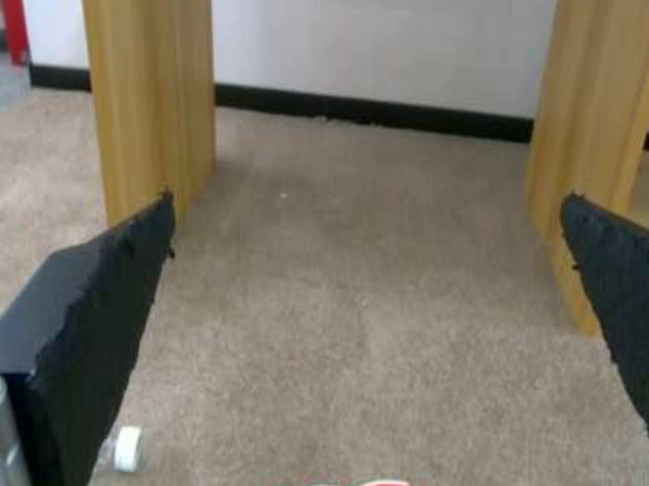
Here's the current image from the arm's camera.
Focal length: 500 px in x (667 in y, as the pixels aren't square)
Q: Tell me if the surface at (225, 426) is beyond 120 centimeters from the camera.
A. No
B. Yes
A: A. No
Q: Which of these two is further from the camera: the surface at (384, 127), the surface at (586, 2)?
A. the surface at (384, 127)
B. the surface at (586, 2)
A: A. the surface at (384, 127)
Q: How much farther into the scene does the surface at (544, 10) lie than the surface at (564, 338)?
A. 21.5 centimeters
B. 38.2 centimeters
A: B. 38.2 centimeters
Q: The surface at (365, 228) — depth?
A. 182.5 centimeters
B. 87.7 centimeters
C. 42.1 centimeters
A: B. 87.7 centimeters
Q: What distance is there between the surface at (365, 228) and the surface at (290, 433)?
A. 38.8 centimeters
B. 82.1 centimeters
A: A. 38.8 centimeters
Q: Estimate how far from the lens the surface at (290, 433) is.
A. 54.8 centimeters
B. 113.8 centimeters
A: A. 54.8 centimeters
